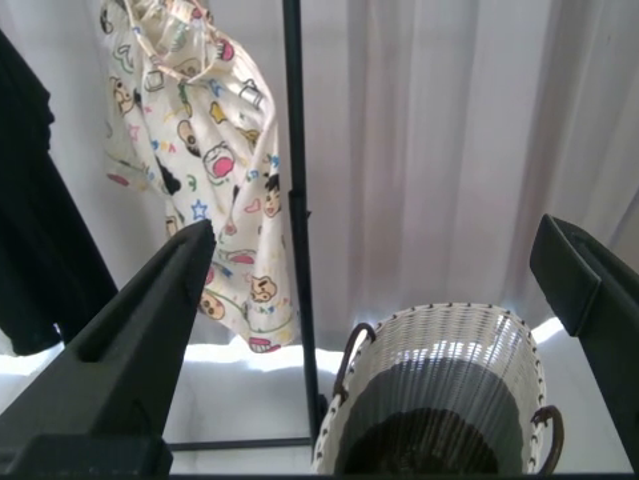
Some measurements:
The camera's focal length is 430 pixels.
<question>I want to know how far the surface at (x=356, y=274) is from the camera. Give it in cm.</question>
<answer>About 125.8 cm</answer>
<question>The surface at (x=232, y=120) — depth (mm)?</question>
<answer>About 463 mm</answer>
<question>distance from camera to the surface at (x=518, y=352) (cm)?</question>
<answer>About 83.4 cm</answer>
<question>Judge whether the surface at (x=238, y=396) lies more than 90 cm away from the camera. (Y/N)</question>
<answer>Y</answer>
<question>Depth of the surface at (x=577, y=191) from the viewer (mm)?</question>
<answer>About 1136 mm</answer>
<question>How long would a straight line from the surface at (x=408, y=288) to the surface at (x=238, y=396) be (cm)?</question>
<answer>About 58.7 cm</answer>
